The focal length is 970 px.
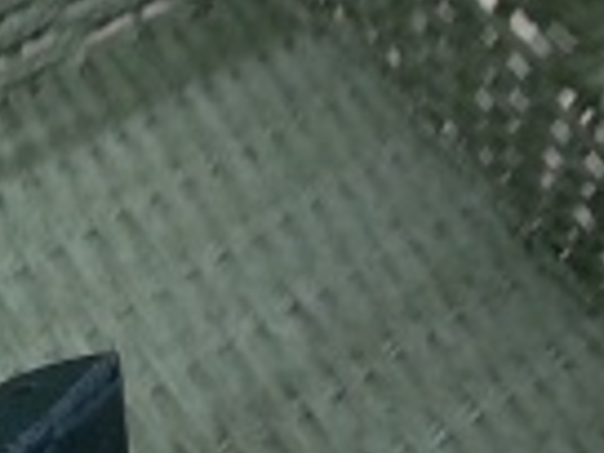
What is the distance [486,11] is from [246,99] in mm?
95

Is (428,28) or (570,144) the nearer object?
(570,144)

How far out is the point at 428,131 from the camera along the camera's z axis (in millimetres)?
272

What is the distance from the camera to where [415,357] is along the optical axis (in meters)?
0.236

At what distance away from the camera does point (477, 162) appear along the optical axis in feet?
0.843

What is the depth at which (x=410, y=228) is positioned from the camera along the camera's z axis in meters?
0.257

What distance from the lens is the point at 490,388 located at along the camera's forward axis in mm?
228

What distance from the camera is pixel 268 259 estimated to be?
10.13 inches

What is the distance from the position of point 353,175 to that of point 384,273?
1.29 inches

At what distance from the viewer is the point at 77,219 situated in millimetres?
273

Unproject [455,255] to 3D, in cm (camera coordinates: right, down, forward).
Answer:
(4.1, 0.8, 25.1)

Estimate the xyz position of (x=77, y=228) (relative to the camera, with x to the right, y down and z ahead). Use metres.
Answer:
(-0.059, 0.001, 0.271)

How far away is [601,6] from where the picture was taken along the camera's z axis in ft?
0.562

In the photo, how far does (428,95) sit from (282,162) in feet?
0.146

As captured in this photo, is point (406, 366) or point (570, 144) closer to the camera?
point (570, 144)

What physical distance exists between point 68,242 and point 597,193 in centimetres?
14.1

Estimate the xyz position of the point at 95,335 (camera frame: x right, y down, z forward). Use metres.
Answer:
(-0.051, 0.028, 0.252)

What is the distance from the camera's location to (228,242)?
0.263 metres

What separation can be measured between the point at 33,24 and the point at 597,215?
0.171m

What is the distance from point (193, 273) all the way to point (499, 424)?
0.089 metres
